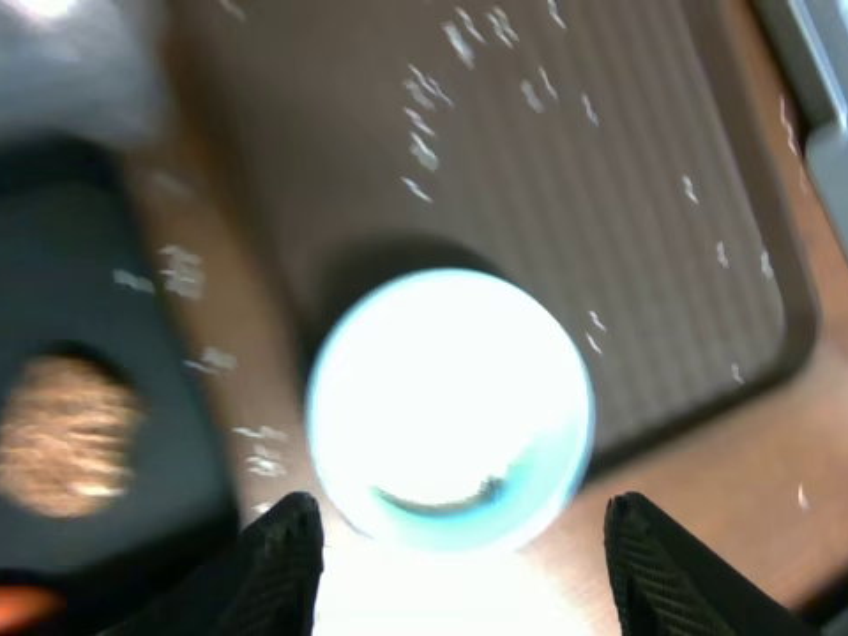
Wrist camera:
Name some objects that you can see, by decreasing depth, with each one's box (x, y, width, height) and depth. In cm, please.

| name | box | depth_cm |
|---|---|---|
| dark baking tray | [178, 0, 638, 470] | 32.7 |
| white bowl | [306, 269, 289, 282] | 27.9 |

